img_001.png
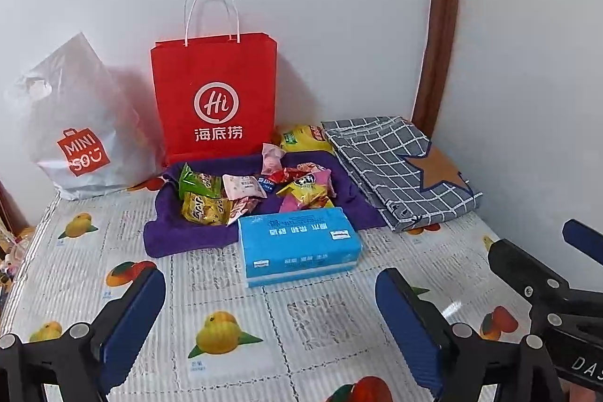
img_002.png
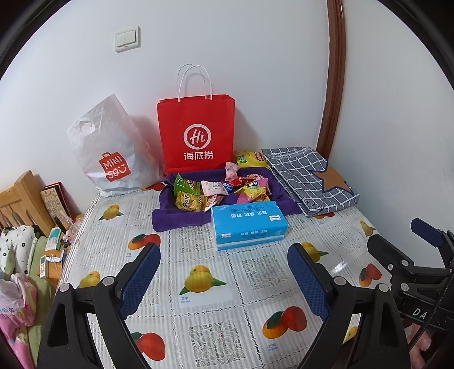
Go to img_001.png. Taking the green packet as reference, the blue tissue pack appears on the right side in the photo.
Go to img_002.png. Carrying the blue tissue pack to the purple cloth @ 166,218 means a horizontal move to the left in the frame.
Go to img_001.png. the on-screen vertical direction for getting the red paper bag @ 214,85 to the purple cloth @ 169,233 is down
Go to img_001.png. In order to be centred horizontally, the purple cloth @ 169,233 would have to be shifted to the right.
